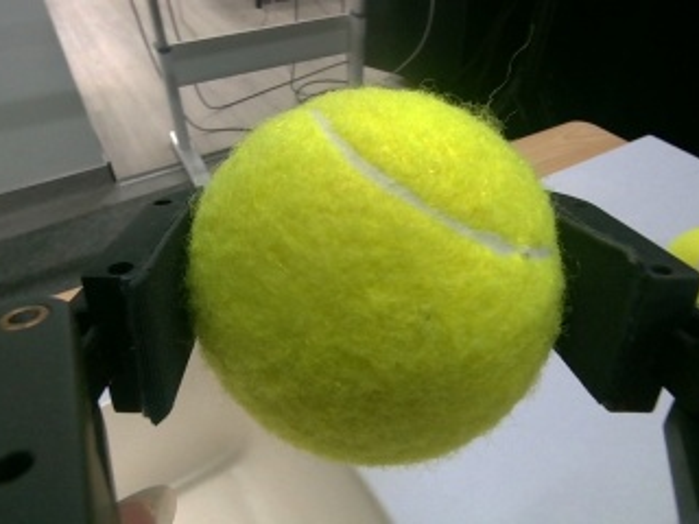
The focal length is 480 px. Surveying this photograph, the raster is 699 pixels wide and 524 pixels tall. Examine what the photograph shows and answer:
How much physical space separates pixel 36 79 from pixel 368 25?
130.6cm

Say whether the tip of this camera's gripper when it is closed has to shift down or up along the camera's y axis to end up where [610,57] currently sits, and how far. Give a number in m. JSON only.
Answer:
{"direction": "up", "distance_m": 0.563}

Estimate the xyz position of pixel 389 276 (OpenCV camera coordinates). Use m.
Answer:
(0.006, 0.002, 0.069)

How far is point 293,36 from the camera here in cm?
179.2

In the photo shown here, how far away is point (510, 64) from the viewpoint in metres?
1.628

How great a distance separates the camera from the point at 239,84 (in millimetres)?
2318

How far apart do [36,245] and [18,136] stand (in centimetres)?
34.0

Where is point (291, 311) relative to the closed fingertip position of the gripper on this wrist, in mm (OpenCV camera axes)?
(-10, 12, -35)

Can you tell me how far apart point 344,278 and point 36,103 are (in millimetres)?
1685

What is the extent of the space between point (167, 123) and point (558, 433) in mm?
2044

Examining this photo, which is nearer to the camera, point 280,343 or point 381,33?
point 280,343

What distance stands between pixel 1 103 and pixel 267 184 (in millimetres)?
1668

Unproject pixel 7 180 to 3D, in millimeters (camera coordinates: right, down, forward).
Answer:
(-1100, -263, 1475)

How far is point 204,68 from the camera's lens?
5.473 ft

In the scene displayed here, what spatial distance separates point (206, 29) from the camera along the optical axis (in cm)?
294.0

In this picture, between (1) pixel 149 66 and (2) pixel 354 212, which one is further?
(1) pixel 149 66

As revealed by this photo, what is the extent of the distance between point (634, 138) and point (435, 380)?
5.087ft

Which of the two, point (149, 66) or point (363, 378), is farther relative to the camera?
point (149, 66)

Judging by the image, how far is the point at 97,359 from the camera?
75 mm

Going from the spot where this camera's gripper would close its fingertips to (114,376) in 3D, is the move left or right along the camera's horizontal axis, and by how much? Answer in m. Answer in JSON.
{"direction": "left", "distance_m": 0.041}

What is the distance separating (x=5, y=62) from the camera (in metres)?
1.279

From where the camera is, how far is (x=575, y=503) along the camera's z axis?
0.290m

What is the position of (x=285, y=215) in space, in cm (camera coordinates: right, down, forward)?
(-1.0, -0.7, 7.2)

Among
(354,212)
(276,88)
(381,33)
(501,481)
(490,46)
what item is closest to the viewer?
(354,212)

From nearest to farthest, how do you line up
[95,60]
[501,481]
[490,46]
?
[501,481]
[490,46]
[95,60]

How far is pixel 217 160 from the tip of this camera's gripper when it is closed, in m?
1.819

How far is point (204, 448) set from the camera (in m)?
0.286
